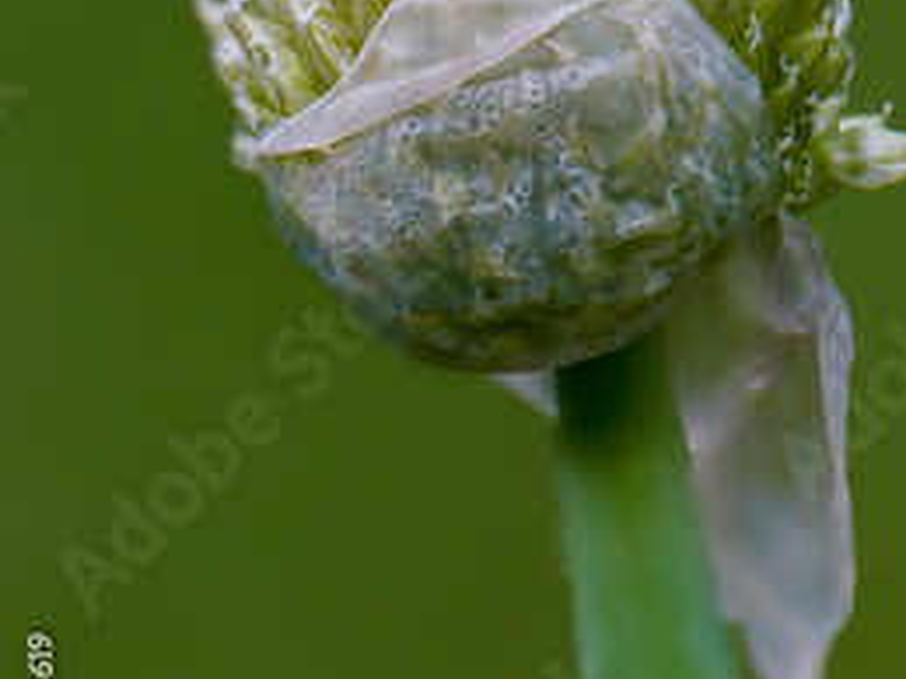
How far is the dried translucent sheath @ x=522, y=155 from where the picture was taken?
[a] 0.120 metres [b] 0.027 metres [c] 0.013 metres [d] 0.057 metres
[a]

